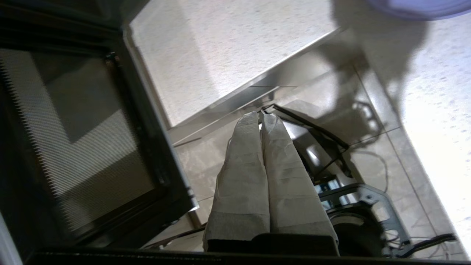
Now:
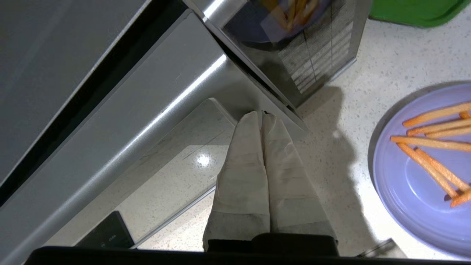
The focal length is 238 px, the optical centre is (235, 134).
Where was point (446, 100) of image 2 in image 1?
out of view
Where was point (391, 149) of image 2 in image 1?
out of view
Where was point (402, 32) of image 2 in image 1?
out of view
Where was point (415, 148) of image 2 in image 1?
out of view
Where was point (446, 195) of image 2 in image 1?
out of view
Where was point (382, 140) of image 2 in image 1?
out of view
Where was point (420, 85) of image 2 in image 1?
out of view
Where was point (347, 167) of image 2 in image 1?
out of view
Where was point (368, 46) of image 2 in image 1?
out of view
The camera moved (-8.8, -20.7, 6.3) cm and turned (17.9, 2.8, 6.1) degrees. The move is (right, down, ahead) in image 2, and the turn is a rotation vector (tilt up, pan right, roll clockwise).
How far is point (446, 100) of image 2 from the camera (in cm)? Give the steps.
Match in image 1: out of view, so can't triangulate
Depth ≈ 28.7 cm
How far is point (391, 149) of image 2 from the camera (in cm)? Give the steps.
Match in image 1: out of view, so can't triangulate
Depth ≈ 30.6 cm
